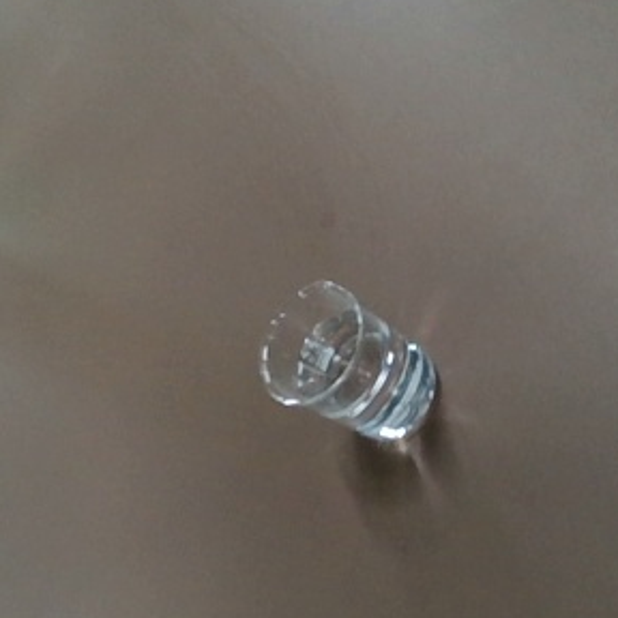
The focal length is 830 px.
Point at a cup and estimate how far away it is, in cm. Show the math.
Position in the image: (335, 361)
Opposite edges: (328, 416), (373, 314)
Size in pixels = √((373 - 328)² + (416 - 314)²) = 111 px
Real size ≈ 4.5 cm
Depth = focal length × real size / size in pixels = 830 × 4.5 / 111 = 33.6 cm
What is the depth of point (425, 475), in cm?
33.1
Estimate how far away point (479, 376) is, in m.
0.332
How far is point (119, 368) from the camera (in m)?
0.486
